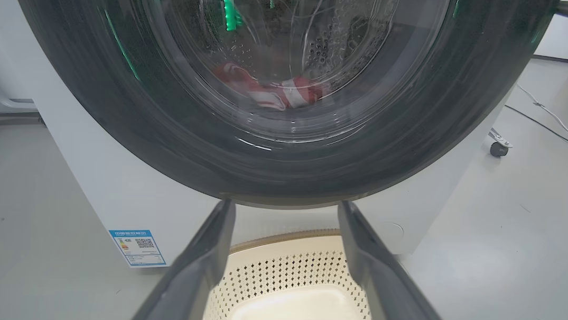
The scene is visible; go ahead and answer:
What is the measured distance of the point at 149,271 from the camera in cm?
48.6

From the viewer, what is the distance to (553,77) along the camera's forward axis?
76.50 inches

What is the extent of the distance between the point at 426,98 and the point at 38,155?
1020mm

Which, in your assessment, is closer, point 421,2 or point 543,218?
point 421,2

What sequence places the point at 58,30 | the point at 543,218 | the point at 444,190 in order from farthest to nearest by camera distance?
1. the point at 543,218
2. the point at 444,190
3. the point at 58,30

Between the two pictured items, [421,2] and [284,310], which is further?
[284,310]

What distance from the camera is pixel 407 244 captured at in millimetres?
489

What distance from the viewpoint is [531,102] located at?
1.415 m

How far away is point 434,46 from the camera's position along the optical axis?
0.275 meters

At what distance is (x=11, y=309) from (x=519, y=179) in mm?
1340

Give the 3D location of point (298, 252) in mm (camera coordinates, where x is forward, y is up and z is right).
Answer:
(416, -155, 24)

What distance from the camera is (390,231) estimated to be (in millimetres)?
456

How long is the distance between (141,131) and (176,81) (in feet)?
0.212

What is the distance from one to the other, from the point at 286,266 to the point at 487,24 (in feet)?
1.344

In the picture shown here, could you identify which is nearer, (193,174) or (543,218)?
(193,174)

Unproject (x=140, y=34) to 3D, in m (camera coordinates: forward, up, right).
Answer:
(0.252, 0.118, -0.136)

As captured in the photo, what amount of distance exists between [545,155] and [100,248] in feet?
4.908

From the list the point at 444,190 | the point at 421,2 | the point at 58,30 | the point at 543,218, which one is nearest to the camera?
the point at 58,30

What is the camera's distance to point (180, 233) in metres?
0.408

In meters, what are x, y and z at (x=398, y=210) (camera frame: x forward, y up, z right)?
(0.425, -0.087, 0.196)

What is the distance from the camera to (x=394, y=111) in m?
0.303

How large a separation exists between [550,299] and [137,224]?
31.78 inches

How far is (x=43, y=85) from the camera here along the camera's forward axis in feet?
0.871
